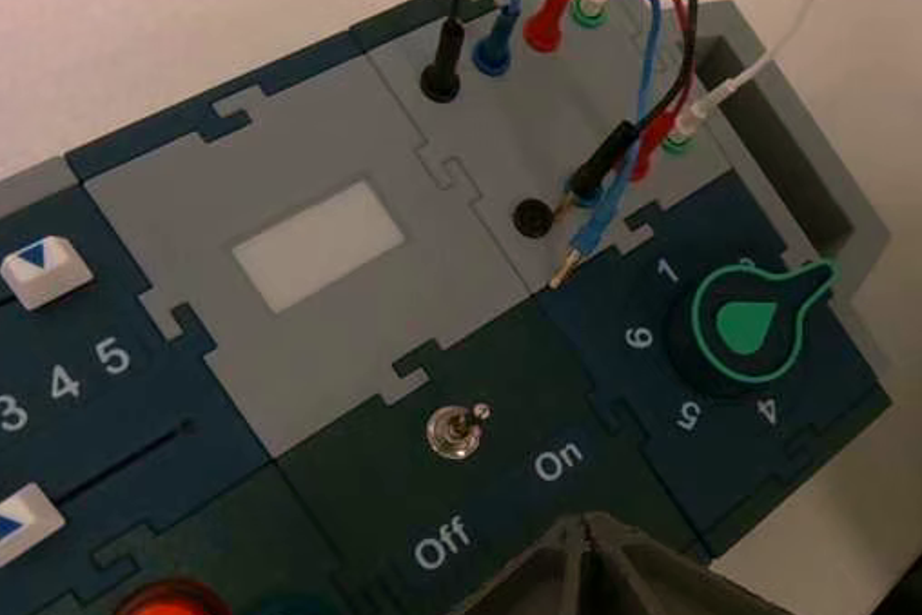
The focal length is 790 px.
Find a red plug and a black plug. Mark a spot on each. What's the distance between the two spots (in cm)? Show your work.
Red plug: at (545, 26), depth ≈ 27.5 cm
Black plug: at (438, 80), depth ≈ 26.2 cm
Offset in the image plane ≈ 4.4 cm
Depth offset = 27.5 - 26.2 = 1.3 cm
Total distance = √(offset in the image plane² + depth offset²) = √(4.4² + 1.3²) = 4.6 cm
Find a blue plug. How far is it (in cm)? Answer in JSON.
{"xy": [490, 53], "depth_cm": 27.0}
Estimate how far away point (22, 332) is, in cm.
21.6
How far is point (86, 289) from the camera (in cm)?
22.3
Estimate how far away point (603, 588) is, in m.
0.123
